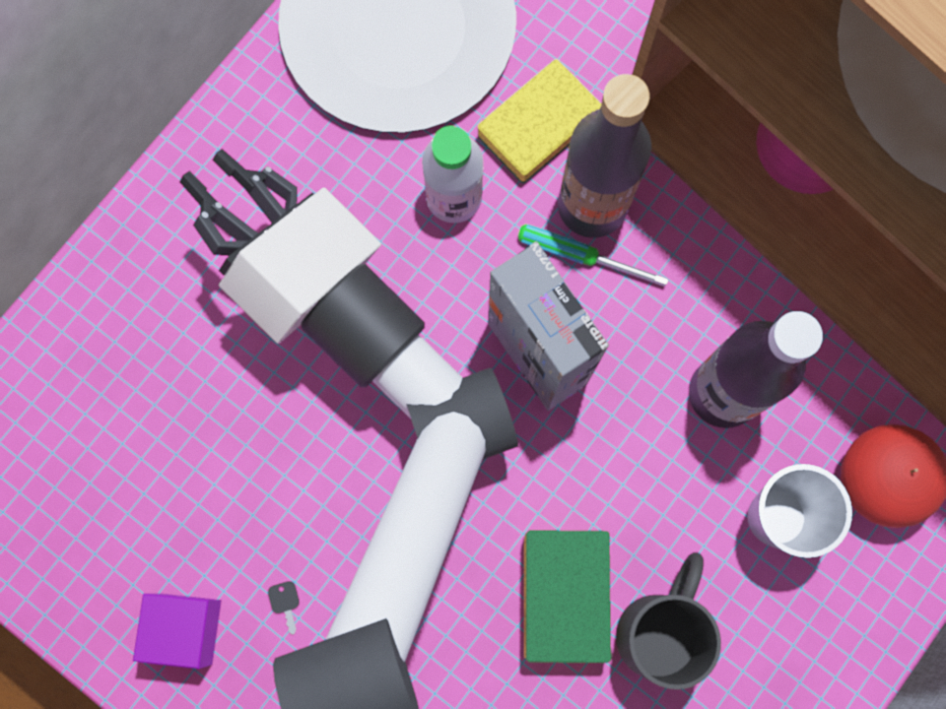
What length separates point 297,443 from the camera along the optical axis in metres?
0.987

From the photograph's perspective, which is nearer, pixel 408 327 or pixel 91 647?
pixel 408 327

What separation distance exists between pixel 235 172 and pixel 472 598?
0.382 meters

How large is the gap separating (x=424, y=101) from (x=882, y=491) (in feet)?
1.609

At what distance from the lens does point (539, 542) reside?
36.68 inches

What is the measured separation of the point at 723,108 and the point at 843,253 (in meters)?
0.160

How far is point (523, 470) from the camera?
982 millimetres

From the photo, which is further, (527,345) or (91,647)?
(91,647)

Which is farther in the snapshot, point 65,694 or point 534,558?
point 65,694

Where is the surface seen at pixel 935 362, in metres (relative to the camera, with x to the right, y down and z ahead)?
(0.380, 0.007, 0.989)

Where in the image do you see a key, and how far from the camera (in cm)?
(285,601), 96.0 cm

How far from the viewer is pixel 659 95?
1.034 meters

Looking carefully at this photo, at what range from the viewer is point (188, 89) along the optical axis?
133.2 centimetres

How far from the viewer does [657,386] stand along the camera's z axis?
0.995m

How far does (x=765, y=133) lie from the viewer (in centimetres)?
99.6

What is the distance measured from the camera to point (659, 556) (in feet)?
3.179

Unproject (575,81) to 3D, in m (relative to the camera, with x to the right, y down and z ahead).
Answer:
(0.087, -0.231, 1.018)

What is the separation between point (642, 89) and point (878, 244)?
1.050ft
